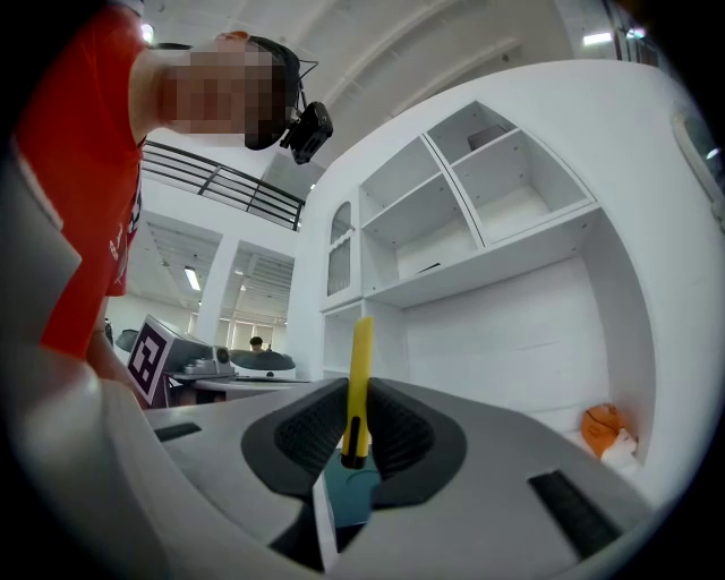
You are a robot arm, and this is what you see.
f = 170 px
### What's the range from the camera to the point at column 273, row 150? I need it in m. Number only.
2.769

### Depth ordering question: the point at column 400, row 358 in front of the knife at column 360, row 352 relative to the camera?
no

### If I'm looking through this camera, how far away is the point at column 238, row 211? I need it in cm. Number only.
180.1

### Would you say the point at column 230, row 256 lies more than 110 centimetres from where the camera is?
yes

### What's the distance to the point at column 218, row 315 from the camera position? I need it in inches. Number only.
54.5

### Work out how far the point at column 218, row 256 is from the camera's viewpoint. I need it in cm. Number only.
152.3

